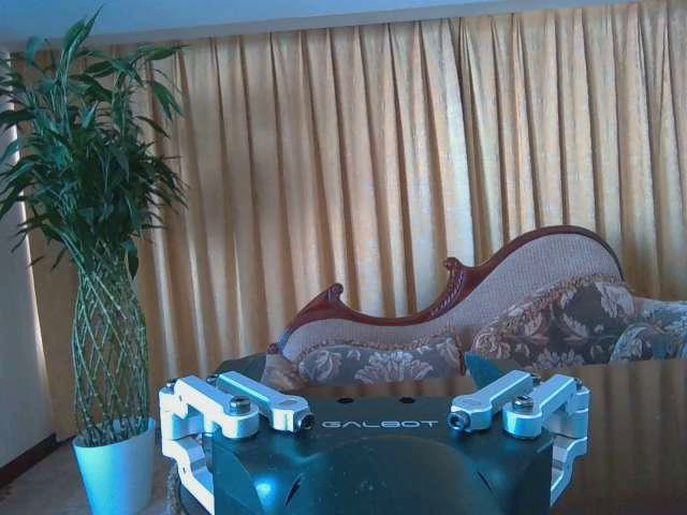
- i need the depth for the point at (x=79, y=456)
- 173.1 centimeters
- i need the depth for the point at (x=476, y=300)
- 197.0 centimeters
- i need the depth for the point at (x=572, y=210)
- 256.5 centimeters
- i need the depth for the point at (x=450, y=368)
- 173.3 centimeters
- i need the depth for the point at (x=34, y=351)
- 246.3 centimeters
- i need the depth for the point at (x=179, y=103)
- 247.8 centimeters
